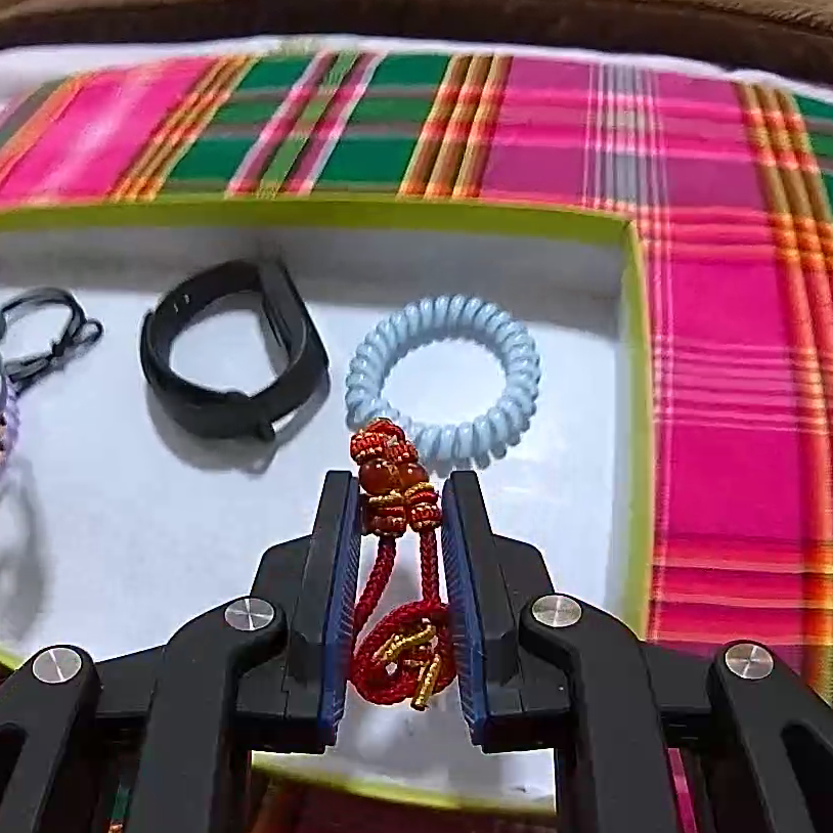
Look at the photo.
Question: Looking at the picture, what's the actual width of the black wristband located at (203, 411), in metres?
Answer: I'd estimate 0.050 m.

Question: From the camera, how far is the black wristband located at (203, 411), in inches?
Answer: That's 6.5 in.

